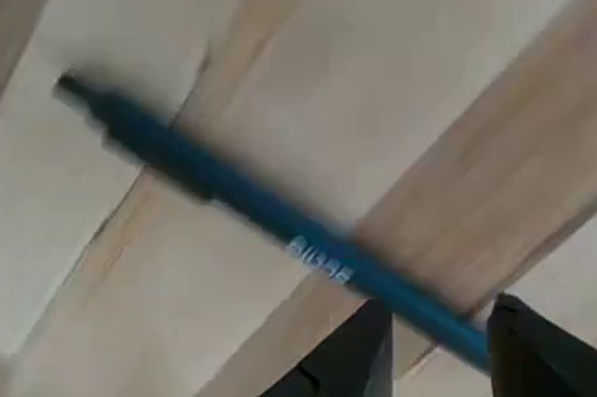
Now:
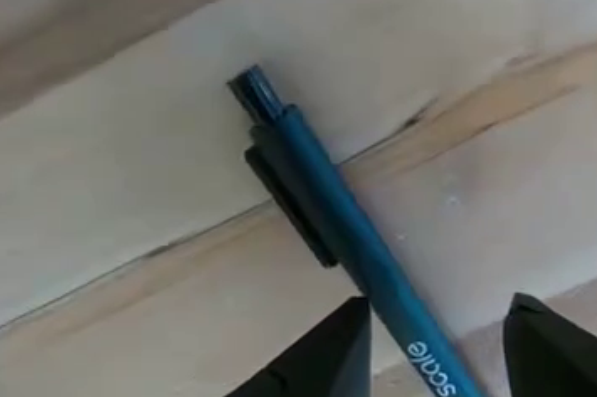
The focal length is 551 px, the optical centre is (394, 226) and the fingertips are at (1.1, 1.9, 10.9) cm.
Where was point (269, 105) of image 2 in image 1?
[97, 95]
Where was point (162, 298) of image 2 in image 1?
[124, 263]
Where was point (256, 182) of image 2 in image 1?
[128, 154]
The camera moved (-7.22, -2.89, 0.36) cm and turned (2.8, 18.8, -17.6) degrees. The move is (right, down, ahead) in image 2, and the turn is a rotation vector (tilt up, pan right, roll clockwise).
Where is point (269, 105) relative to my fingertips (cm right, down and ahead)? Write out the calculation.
Match in image 1: (97, 95)
Lens distortion: small
Without the rotation = (97, 95) rotated by (-2.8, -18.8, 17.6) degrees = (-115, -44)
Parallax in x = -115 - 269 = -384 px
Pixels from centre = -115 - 394 = -509 px
Depth = (focal length * move right - pixels from centre * move ahead) / parallax = (551 * (-7.22) - (-509) * 0.36) / (-384) = (-3978.22 - (-183.24)) / (-384) = -3794.98 / (-384) = 9.9 cm
Right of the camera = (x - centre x) * depth / focal length = (269 - 394) * 9.9 / 551 = -2.2 cm
Down from the camera = (y - centre y) * depth / focal length = (105 - 226) * 9.9 / 551 = -2.2 cm
Offset = (right, down, depth) - fingertips = (-2.2, -2.2, 9.9) - (1.1, 1.9, 10.9) = (-3.3, -4.1, -1.0) cm
If I closed now, would that point be between the fingertips? no
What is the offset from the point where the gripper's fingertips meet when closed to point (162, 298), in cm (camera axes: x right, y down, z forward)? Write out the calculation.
Match in image 1: (124, 263)
Lens distortion: small
Without the rotation = (124, 263) rotated by (-2.8, -18.8, 17.6) degrees = (-155, 165)
Parallax in x = -155 - 162 = -317 px
Pixels from centre = -155 - 394 = -549 px
Depth = (focal length * move right - pixels from centre * move ahead) / parallax = (551 * (-7.22) - (-549) * 0.36) / (-317) = (-3978.22 - (-197.64)) / (-317) = -3780.58 / (-317) = 11.9 cm
Right of the camera = (x - centre x) * depth / focal length = (162 - 394) * 11.9 / 551 = -5.0 cm
Down from the camera = (y - centre y) * depth / focal length = (298 - 226) * 11.9 / 551 = 1.6 cm
Offset = (right, down, depth) - fingertips = (-5.0, 1.6, 11.9) - (1.1, 1.9, 10.9) = (-6.1, -0.3, 1.0) cm
If I closed now, would that point be between the fingertips? no
